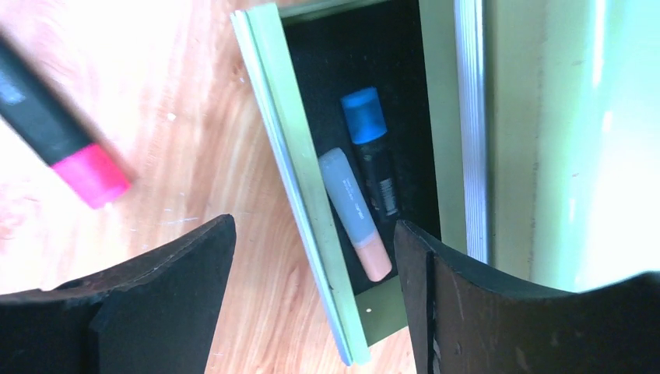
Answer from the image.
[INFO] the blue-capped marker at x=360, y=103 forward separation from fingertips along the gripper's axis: 10cm
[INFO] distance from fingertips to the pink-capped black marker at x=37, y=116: 16cm
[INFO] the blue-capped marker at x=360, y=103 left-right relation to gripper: Right
